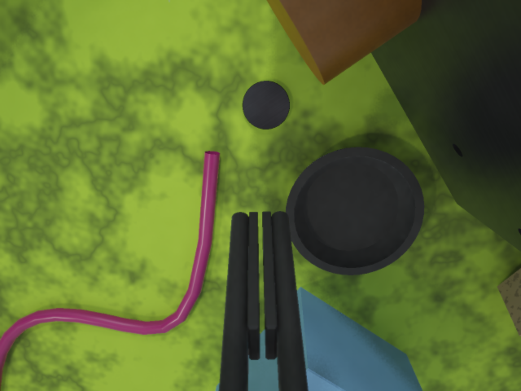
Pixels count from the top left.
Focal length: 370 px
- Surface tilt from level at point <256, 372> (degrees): 90
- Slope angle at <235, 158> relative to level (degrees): 0
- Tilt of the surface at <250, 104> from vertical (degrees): 90
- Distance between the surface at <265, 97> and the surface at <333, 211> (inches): 2.2
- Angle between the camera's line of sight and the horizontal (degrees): 71
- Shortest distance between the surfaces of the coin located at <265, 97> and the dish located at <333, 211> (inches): 0.8
